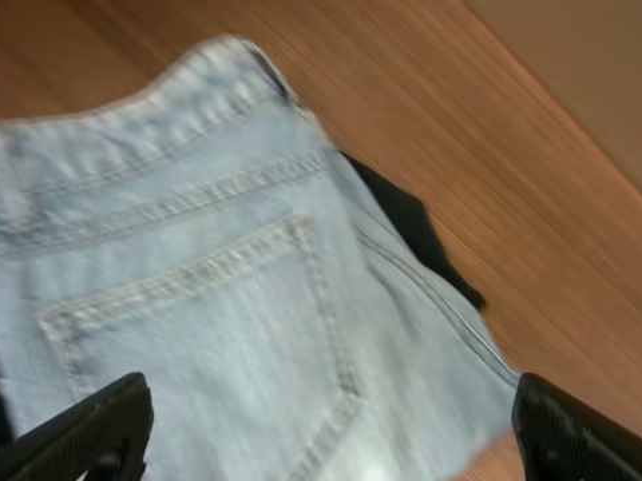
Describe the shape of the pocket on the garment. It is roughly rectangular, with a straight top edge and straight sides.
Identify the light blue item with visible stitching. It is a denim garment with a back pocket.
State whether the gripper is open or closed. It is open.
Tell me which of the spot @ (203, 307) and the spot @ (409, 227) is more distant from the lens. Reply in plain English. Of the spot @ (203, 307) and the spot @ (409, 227), the camera is farther from the spot @ (409, 227).
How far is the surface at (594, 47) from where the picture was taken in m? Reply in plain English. The camera depth at the surface at (594, 47) is 0.348 meters.
